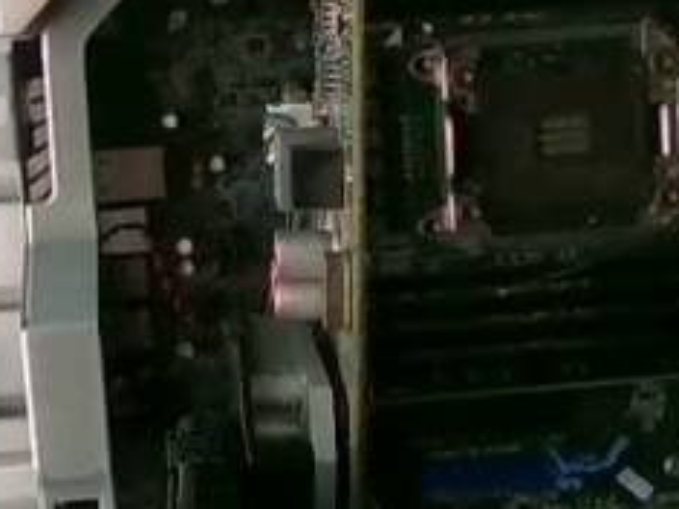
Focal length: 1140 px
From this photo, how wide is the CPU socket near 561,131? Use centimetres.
8.1 centimeters.
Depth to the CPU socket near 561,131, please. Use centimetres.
39.3 centimeters.
